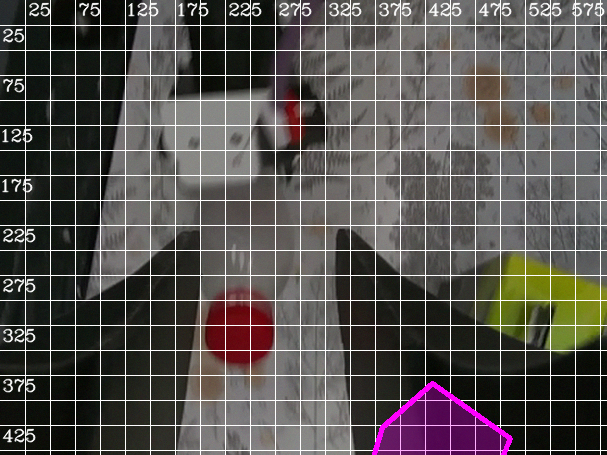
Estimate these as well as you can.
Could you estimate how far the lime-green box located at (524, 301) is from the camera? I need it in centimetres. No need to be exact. Approx. 27 cm.
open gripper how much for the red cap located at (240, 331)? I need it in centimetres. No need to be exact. Approx. 3 cm.
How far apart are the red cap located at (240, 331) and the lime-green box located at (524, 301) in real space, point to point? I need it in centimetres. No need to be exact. Approx. 14 cm.
